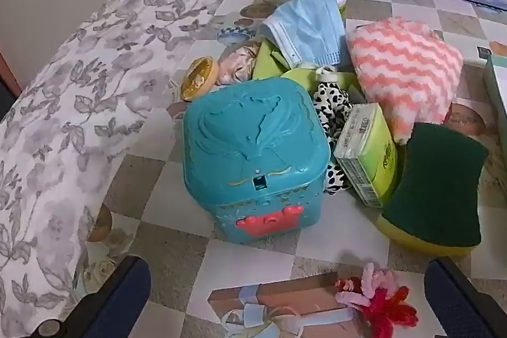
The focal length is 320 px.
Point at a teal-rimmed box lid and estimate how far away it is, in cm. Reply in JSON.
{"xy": [248, 131], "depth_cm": 17.6}
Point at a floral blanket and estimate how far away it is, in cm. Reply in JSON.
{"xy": [20, 221], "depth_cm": 25.9}
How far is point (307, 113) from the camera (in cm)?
18.2
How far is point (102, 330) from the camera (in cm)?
6.9
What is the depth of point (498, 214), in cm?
22.1
